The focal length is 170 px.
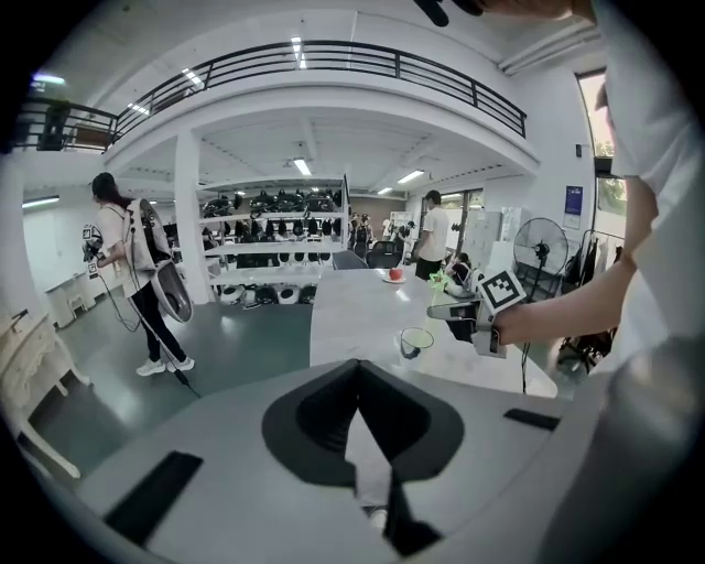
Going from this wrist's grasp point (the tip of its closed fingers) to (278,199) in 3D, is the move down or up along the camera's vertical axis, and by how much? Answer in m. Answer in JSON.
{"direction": "up", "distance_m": 1.018}

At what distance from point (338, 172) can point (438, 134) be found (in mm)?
3137

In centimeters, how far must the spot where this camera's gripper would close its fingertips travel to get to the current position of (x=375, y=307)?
58.9

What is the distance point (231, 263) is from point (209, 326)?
160.4cm

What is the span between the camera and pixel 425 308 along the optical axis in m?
0.690

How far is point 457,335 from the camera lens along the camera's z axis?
33.2 cm

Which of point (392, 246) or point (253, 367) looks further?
point (392, 246)

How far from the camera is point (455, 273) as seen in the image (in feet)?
8.779

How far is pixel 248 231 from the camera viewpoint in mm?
2272

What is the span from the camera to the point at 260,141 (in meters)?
2.187

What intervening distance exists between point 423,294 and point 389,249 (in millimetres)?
1268

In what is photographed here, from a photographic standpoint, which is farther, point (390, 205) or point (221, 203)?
point (390, 205)

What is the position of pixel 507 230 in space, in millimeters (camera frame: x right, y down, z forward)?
(2758, -905, 2327)

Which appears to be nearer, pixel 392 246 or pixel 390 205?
pixel 392 246

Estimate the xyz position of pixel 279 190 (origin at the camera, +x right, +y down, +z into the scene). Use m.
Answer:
(-1.111, -1.325, 2.128)

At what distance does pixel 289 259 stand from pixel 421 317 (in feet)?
7.521

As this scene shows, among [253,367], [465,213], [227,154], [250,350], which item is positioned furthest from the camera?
[465,213]

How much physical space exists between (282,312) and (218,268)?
1700 mm

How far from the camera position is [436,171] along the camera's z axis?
346.8cm

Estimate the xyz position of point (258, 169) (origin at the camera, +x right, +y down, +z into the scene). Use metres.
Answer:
(-2.454, -2.826, 3.387)

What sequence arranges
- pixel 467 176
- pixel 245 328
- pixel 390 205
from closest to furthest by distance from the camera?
1. pixel 245 328
2. pixel 467 176
3. pixel 390 205

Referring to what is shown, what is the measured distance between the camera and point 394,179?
4.047 meters

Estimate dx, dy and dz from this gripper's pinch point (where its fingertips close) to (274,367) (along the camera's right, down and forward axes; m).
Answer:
(-0.677, 0.671, 1.102)

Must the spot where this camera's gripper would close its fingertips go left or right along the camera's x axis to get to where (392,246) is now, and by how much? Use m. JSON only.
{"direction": "right", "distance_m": 0.459}

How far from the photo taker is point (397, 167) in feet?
11.214

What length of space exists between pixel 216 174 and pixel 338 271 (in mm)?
4561

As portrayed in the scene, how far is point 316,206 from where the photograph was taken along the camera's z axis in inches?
68.34
